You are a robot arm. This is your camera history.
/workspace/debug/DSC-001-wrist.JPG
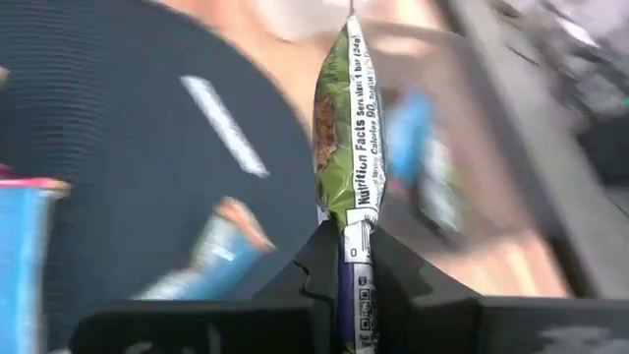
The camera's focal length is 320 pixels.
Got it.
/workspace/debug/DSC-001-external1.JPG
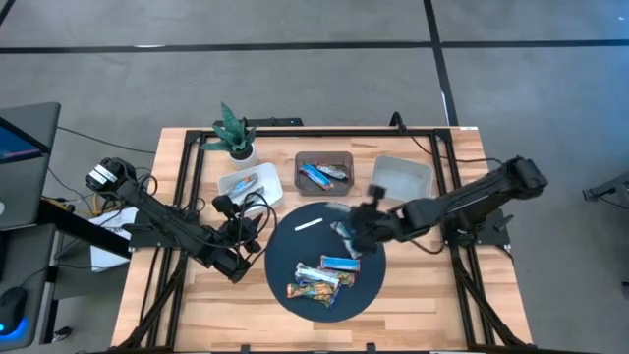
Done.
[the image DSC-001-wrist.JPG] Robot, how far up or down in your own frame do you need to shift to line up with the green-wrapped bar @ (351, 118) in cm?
up by 3.9
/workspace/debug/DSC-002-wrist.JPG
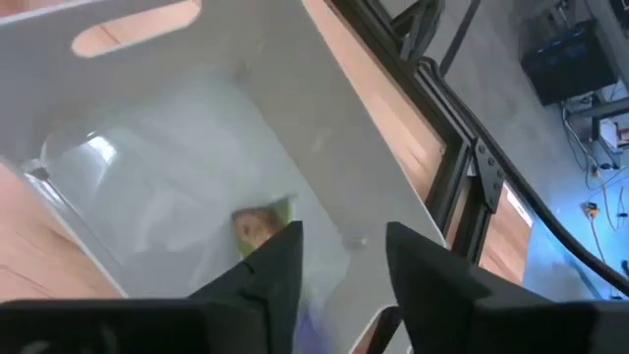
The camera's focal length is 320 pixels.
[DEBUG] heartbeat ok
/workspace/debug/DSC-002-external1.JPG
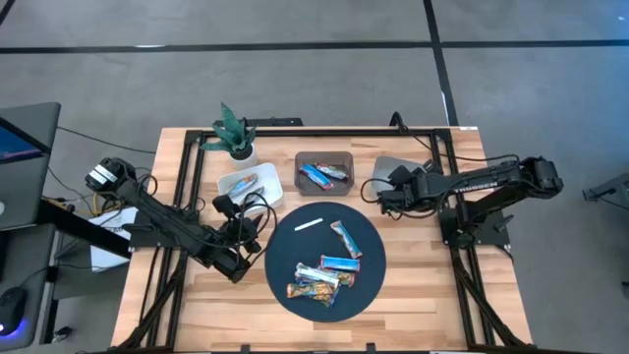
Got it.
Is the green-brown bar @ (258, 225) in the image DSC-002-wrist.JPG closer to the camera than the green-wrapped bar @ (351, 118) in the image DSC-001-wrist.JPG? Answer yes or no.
No.
